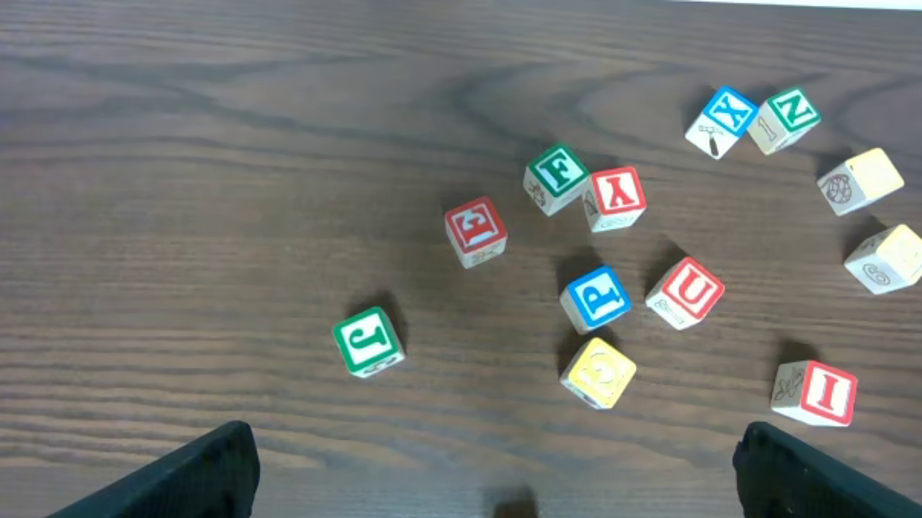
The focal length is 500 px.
Input: If you number the objects in this photo along a horizontal line so that the block at 892,260 gets a smaller number than the green-edged cube at 369,343, do you start counting from the left or right?
Output: right
Input: Seen by the camera, which item is not farther left, the block at 892,260 or the green-edged cube at 369,343?
Output: the block
Input: If fog creeps into the image from the bottom edge, which of the block at 892,260 or the green-edged cube at 369,343 is swallowed first?
Output: the green-edged cube
Input: With image rows numbered from the top starting at zero, is the row number of the green-edged cube at 369,343 larger than that of the block at 892,260?
Output: yes
